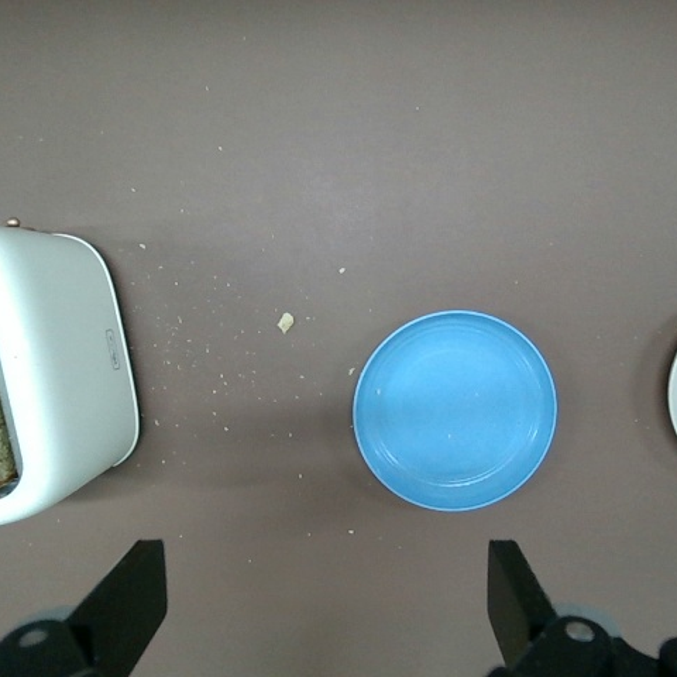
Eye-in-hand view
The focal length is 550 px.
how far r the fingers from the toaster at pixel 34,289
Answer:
The gap is 34.4 cm.
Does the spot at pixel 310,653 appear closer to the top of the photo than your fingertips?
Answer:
No.
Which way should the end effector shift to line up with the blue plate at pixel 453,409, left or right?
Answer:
Right, I think.
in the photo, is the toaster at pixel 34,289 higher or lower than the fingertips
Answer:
In the photo, the toaster at pixel 34,289 appears higher than the fingertips.
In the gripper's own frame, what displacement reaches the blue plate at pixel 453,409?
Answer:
Shift 10.1 cm right, 3.7 cm down and 38.4 cm forward.
